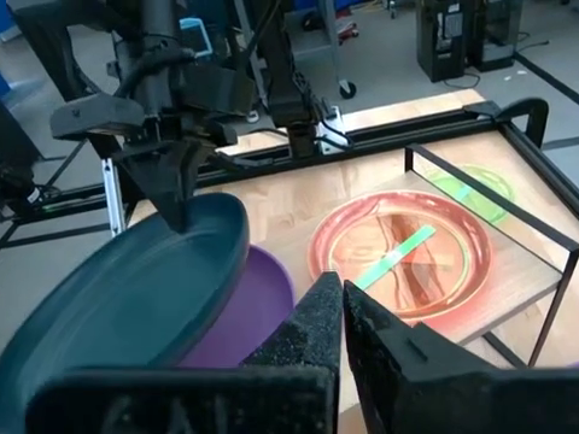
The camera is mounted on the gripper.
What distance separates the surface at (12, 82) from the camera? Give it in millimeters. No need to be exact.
Around 3777 mm.
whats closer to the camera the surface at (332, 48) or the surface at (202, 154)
The surface at (202, 154).
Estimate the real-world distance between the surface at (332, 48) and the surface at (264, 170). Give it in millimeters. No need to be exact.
Around 2512 mm.
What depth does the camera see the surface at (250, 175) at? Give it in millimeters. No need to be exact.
Around 784 mm.
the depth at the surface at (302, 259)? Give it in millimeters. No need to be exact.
Around 382 mm.
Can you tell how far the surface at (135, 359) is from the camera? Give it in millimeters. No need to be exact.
Around 240 mm.
